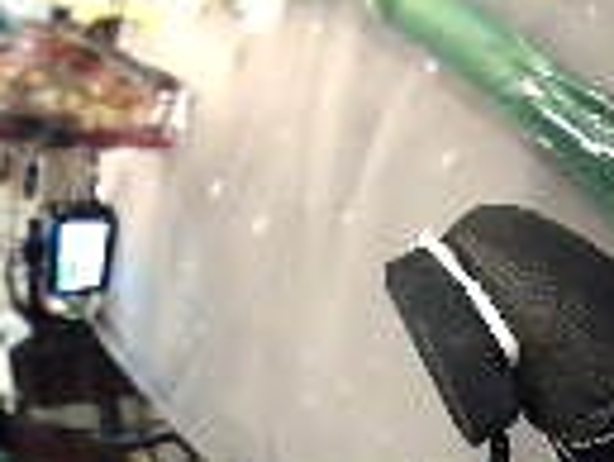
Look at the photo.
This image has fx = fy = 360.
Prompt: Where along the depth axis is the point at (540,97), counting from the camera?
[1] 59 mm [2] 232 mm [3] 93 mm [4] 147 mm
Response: [3]

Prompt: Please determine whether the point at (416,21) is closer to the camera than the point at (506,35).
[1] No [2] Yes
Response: [1]

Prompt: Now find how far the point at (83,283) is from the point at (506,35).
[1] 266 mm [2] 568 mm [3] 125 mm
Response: [2]

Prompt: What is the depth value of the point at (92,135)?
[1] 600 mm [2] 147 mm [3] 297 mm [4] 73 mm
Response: [3]

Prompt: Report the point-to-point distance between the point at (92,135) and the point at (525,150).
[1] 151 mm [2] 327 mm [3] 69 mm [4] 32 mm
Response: [2]

